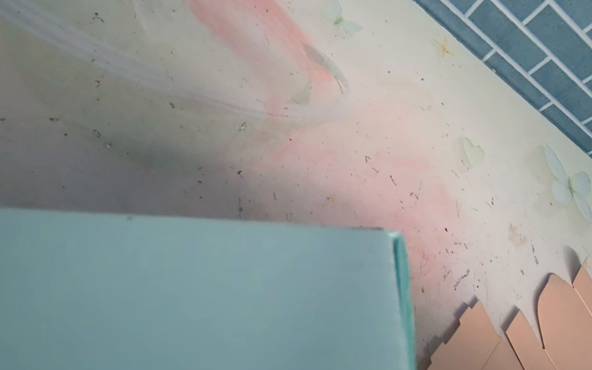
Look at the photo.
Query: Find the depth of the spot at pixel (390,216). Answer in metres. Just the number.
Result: 0.30
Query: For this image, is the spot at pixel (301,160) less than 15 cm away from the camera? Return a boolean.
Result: False
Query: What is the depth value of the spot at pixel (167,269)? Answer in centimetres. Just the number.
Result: 7
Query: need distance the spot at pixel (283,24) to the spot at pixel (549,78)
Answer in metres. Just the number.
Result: 0.39
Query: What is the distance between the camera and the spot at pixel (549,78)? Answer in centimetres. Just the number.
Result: 45
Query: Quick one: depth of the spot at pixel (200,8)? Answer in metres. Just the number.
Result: 0.31
